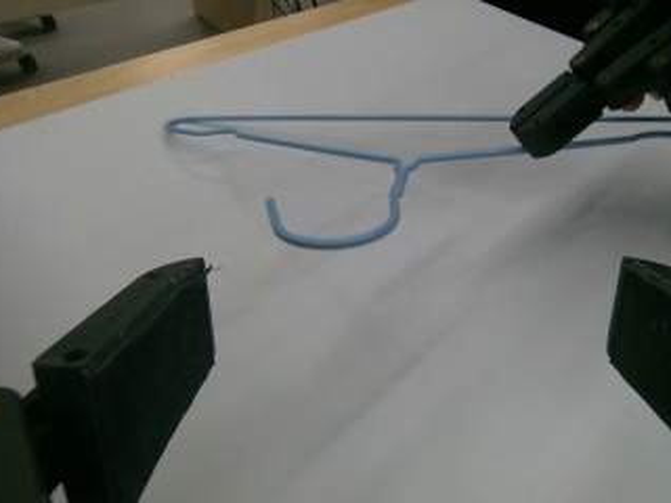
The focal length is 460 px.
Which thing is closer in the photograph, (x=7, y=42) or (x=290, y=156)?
(x=290, y=156)

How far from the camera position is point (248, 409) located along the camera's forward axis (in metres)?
0.212

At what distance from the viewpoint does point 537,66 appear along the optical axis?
0.452 meters

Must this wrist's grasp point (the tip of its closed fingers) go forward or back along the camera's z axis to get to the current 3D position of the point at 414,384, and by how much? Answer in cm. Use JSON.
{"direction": "forward", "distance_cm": 10.8}

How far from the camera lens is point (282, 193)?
1.030 feet

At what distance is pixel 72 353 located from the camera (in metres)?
0.064

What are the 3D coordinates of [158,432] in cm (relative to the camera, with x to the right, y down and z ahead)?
(-2.9, 2.9, 7.5)

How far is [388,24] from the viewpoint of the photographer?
20.20 inches

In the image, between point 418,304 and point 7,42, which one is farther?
point 7,42

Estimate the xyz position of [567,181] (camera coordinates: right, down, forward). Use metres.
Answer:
(0.173, -0.052, 0.328)

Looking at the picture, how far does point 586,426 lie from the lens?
0.206 m

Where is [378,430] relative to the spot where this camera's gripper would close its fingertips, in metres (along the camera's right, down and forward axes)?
(0.003, 0.074, 0.093)

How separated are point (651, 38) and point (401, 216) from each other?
16.1cm

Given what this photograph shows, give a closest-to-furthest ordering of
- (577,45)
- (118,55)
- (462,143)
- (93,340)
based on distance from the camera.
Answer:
(93,340) → (462,143) → (577,45) → (118,55)

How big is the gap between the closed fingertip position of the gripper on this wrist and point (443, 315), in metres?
0.145

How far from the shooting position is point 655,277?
7.8 cm

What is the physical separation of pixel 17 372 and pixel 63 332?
26 millimetres

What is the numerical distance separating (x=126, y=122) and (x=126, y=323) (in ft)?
1.131

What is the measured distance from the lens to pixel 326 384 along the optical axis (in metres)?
0.221

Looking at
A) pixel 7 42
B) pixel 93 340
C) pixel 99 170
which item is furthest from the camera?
pixel 7 42

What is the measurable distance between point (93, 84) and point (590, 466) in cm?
49.3

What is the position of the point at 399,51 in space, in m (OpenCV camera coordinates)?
(0.067, -0.208, 0.467)

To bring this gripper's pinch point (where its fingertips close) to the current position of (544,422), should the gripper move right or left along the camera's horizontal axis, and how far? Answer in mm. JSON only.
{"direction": "right", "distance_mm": 82}

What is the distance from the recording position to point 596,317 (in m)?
0.247

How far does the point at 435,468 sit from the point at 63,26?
2198 millimetres

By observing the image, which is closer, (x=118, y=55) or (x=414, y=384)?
(x=414, y=384)

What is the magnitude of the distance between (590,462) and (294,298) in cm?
16.3
